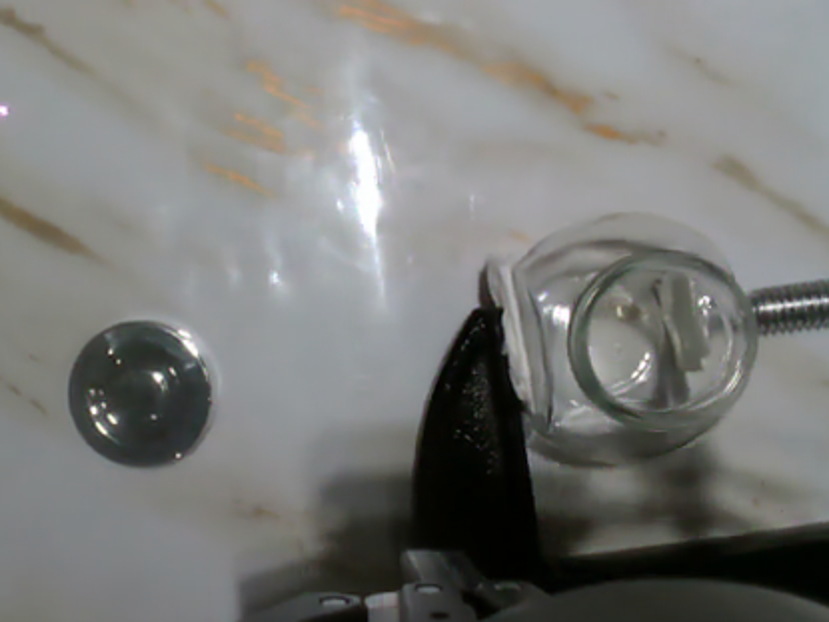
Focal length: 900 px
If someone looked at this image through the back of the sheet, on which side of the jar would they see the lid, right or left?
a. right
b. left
a
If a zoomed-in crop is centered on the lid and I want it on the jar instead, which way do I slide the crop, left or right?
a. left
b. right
b
